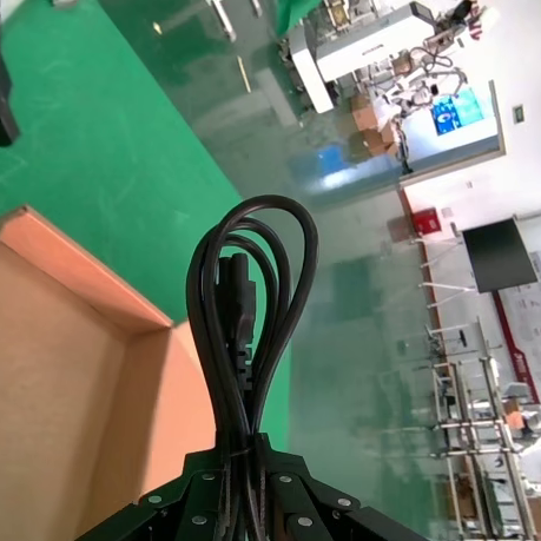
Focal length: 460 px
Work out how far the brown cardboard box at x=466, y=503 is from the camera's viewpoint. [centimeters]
444.6

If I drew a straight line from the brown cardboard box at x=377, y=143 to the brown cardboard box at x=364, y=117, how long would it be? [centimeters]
41.4

